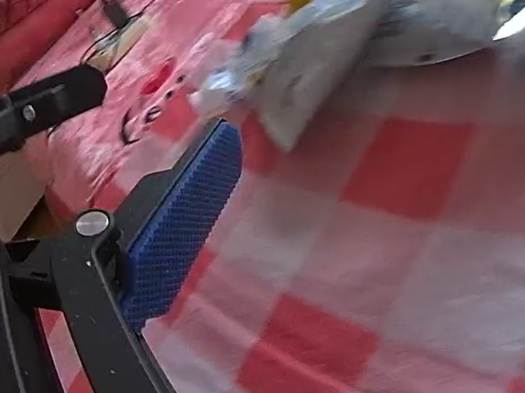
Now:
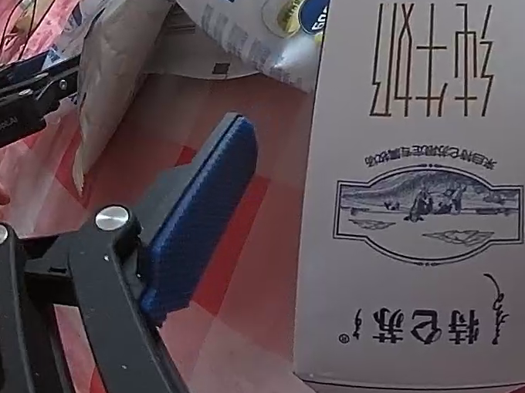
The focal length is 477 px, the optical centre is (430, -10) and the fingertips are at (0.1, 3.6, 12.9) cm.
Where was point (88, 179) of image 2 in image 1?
[288, 152]
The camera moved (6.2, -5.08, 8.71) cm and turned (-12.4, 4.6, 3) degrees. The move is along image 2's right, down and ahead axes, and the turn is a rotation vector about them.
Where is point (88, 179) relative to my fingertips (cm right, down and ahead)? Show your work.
Match in image 1: (288, 152)
Lens distortion: too large to triangulate
Depth ≈ 18.5 cm
Right of the camera ≈ -17.7 cm
Down from the camera ≈ 9.8 cm
Offset = (right, down, depth) - fingertips = (-17.7, 9.8, 18.5) - (0.1, 3.6, 12.9) = (-17.8, 6.2, 5.6) cm
Between the fingers? no
